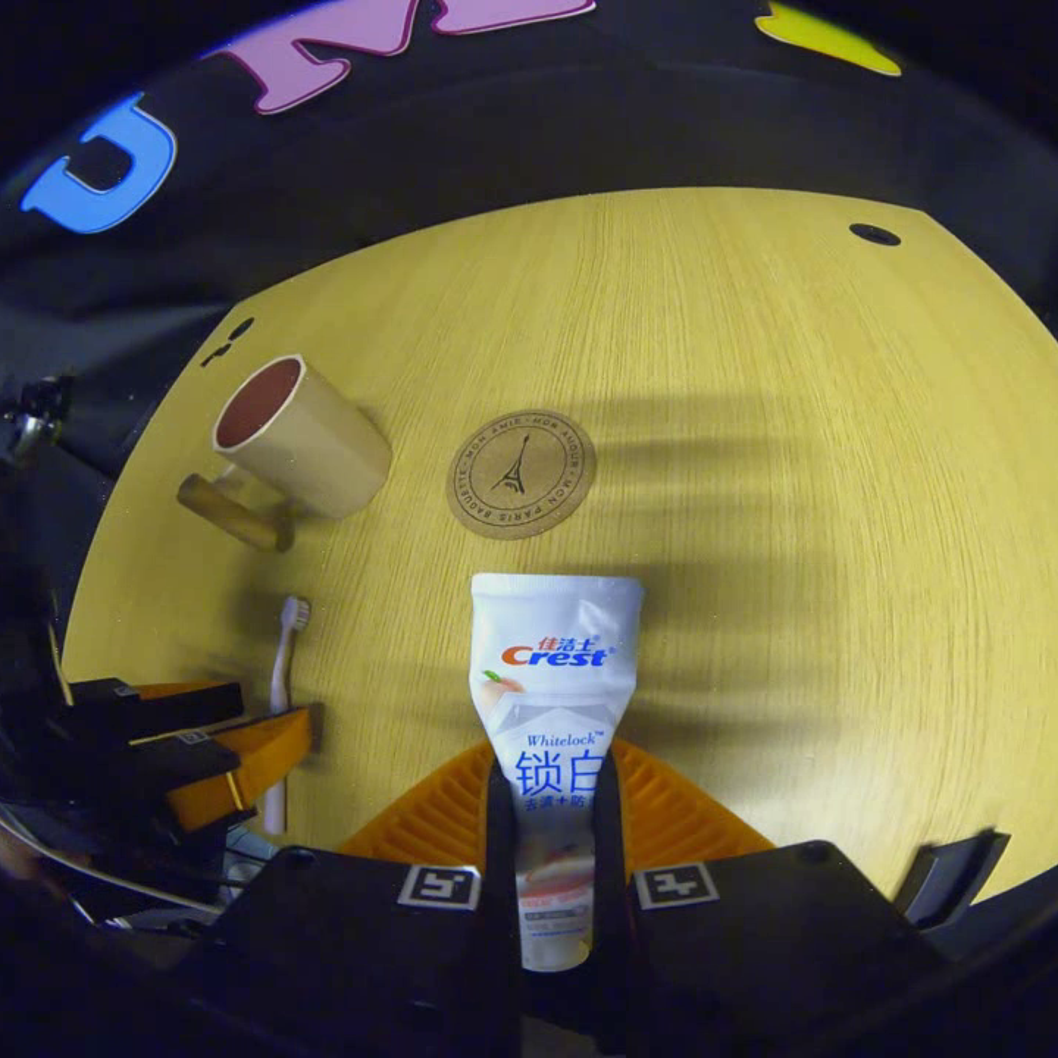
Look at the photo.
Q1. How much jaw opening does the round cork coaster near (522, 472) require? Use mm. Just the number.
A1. 93

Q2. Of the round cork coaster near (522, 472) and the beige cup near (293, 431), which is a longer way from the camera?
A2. round cork coaster

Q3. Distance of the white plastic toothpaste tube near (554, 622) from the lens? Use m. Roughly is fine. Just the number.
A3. 0.13

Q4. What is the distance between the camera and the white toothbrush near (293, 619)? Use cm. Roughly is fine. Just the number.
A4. 28

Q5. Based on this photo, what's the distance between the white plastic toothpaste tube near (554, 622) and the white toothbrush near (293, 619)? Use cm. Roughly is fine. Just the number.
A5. 22

